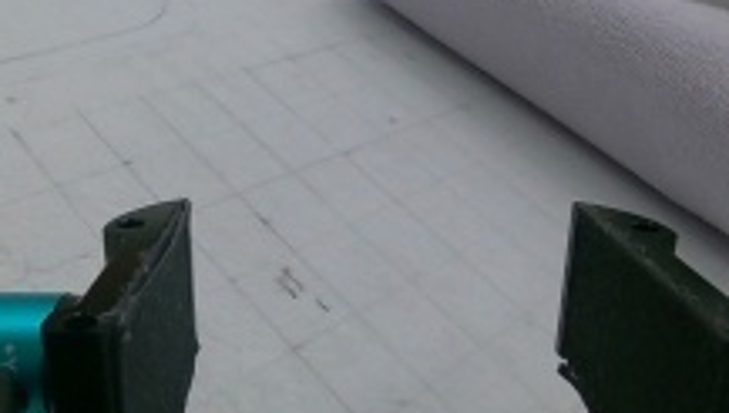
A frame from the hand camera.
viewer distance to the spot at pixel (183,317): 9.5 centimeters
estimated depth of the spot at pixel (424,256): 19.6 centimeters
the mat @ (643,52) → the spot at pixel (472,41) length: 6.1 centimeters
the mat @ (643,52) depth estimate: 22.9 centimeters
distance camera to the spot at pixel (159,327): 8.3 centimeters
the spot at pixel (384,324) range from camera: 17.5 centimeters
the spot at pixel (472,41) z-depth: 26.8 centimeters
the spot at pixel (136,75) range from camera: 22.1 centimeters
